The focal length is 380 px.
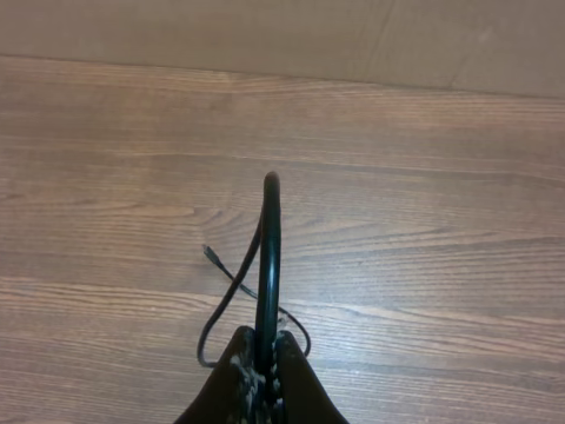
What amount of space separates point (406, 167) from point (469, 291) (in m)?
0.202

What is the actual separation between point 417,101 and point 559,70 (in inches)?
8.63

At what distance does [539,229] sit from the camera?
22.67 inches

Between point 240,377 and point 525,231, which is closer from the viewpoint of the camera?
point 240,377

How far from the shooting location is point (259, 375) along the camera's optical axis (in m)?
0.083

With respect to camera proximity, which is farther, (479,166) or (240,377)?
(479,166)

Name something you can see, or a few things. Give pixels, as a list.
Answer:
- thin black cable [268, 240]

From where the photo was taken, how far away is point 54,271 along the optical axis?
50.8cm

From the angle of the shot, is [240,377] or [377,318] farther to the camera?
[377,318]

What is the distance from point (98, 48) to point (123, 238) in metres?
0.333

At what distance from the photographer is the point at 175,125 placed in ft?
1.992

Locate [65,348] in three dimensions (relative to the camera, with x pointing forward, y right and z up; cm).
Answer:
(47.4, -27.6, -17.3)

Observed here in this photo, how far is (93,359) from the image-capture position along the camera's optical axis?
0.470 meters

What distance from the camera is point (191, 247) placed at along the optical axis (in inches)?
21.00

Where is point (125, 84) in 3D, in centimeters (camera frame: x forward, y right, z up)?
(63.3, -26.4, 21.5)

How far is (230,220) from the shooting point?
55.2 cm

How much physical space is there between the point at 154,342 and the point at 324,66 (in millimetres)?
492

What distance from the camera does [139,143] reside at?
1.943ft
